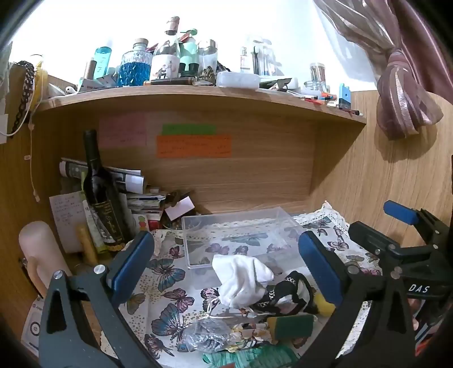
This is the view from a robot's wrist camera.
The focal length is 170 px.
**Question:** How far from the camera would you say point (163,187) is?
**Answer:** ~47.3 centimetres

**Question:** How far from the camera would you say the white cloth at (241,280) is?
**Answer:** ~21.2 centimetres

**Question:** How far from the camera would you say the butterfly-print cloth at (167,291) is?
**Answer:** ~25.8 centimetres

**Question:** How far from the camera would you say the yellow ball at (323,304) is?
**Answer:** ~19.2 centimetres

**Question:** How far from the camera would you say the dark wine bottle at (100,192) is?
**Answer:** ~25.7 centimetres

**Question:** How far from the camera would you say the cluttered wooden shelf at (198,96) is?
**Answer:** ~24.5 centimetres

